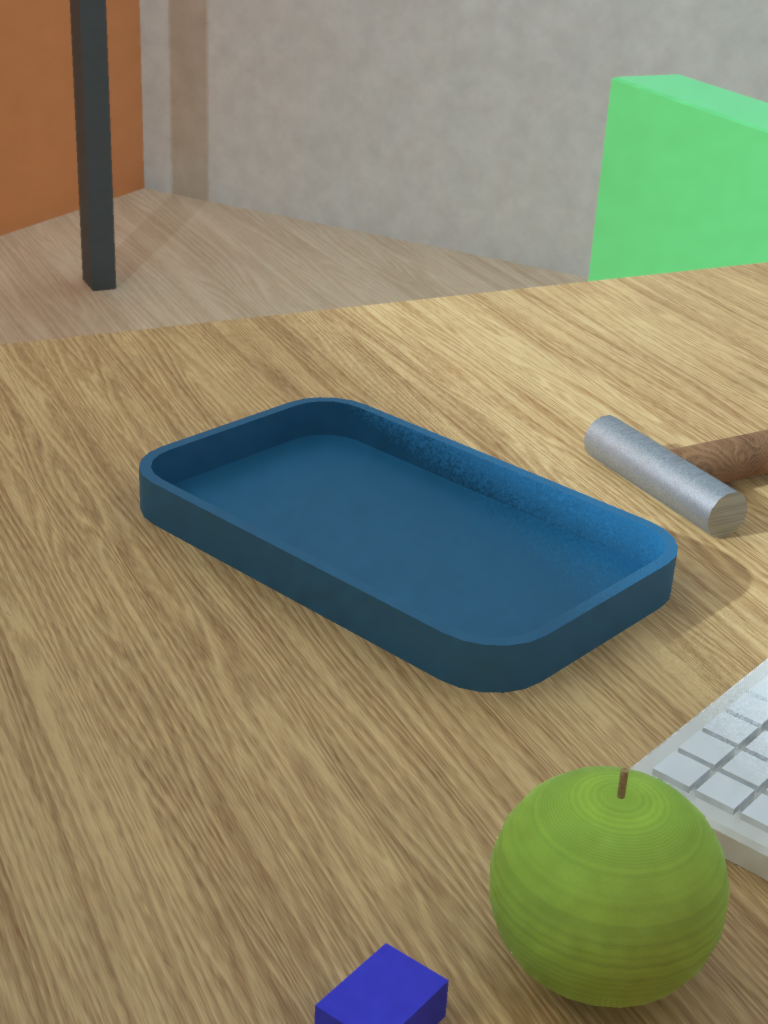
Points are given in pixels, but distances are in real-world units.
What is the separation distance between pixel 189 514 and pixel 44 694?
0.146 metres

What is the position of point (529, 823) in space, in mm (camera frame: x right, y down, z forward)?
(46, 98, 457)

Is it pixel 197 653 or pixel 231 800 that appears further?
pixel 197 653

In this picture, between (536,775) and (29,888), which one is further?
(536,775)

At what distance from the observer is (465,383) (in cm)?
95.0

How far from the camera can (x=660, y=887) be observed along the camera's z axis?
0.436 meters

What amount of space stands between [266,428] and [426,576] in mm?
166

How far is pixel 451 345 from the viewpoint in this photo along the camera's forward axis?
1012mm

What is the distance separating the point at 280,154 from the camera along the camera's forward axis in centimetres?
409.8

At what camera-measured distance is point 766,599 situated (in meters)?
0.715

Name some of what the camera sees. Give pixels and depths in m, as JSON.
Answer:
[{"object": "hammer", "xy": [683, 471], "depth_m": 0.783}]

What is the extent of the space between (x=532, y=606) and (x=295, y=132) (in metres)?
3.545

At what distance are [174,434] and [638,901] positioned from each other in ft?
1.619

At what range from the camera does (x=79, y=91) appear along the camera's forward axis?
3320 mm

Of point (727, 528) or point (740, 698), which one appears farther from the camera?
point (727, 528)

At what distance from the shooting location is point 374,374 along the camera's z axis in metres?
0.956

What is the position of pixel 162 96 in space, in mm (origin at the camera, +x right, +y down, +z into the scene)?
(-640, -1201, 4214)

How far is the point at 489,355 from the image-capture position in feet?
3.274
